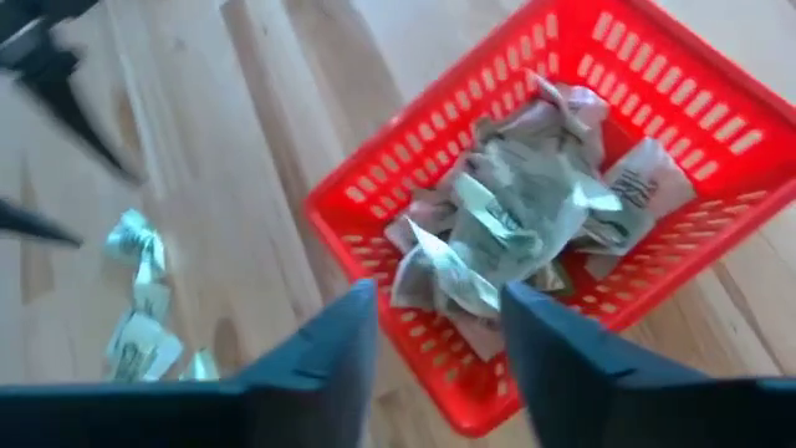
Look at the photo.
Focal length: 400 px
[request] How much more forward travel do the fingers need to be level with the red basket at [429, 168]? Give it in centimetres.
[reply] 9.8 cm
